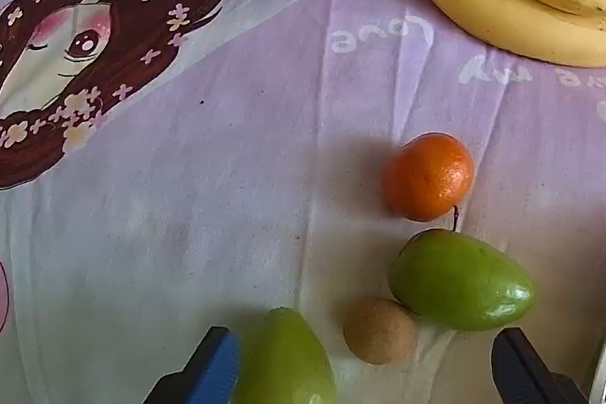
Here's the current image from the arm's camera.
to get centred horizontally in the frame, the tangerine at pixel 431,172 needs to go left.
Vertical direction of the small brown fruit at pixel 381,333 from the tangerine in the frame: down
